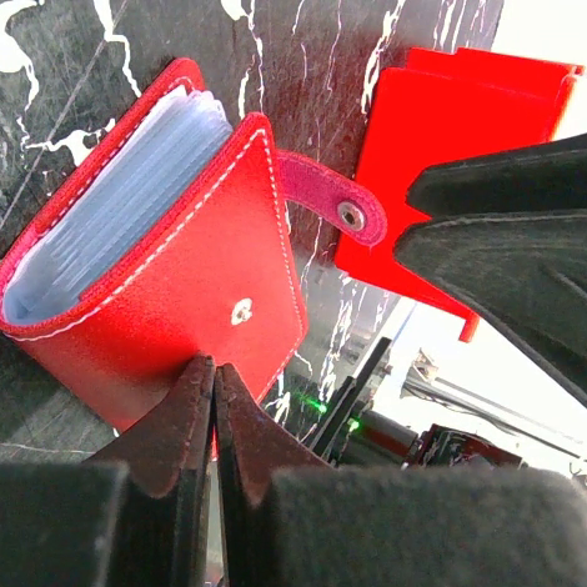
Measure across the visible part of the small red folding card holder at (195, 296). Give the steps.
True size ≈ 7.3 cm
Edge pixels: (80, 396), (273, 141)
Apparent size = √((273 − 80)² + (396 − 141)²) = 320 px
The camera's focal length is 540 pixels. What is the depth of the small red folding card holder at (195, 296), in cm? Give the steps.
Depth = focal length × true size / apparent size = 540 × 7.3 / 320 = 12.3 cm
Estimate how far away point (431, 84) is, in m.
0.235
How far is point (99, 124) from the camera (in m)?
0.119
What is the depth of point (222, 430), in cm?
9.6
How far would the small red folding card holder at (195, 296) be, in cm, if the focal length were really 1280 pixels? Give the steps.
Depth = focal length × true size / apparent size = 1280 × 7.3 / 320 = 29.2 cm
